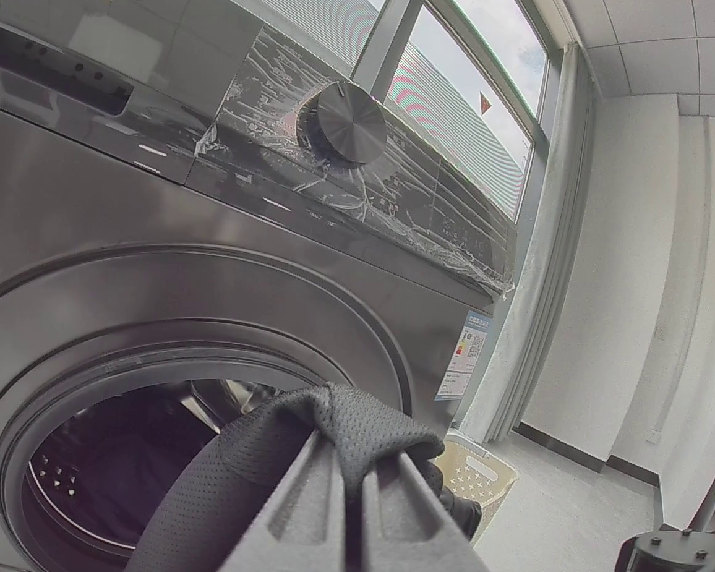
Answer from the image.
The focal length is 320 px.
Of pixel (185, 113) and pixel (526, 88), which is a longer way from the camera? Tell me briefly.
Pixel (526, 88) is deeper.
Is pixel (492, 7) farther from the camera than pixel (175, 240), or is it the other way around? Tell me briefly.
The more distant is pixel (492, 7).
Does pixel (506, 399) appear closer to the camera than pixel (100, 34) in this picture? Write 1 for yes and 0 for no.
0
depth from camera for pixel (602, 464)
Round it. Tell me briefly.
About 1.7 meters from the camera.
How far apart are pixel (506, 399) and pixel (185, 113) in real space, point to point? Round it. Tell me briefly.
~2.1 meters
